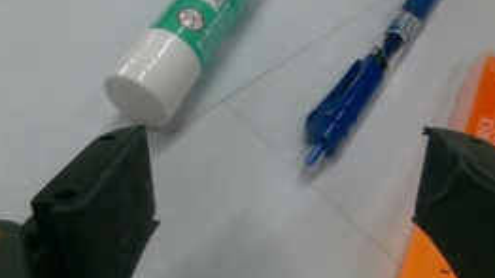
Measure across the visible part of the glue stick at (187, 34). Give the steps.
Physical span ≈ 2.3 cm
Edge pixels: (159, 15), (212, 51)
Span in pixels = √((212 − 159)² + (51 − 15)²) = 64 px
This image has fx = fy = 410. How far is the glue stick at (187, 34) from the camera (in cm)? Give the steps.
Depth = focal length × physical span ÷ span in pixels = 410 × 2.3 ÷ 64 = 14.7 cm
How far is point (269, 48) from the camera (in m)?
0.180
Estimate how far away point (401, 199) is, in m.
0.145
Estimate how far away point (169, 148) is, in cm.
15.2
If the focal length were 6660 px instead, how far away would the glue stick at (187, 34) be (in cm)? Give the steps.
Depth = focal length × physical span ÷ span in pixels = 6660 × 2.3 ÷ 64 = 239.3 cm
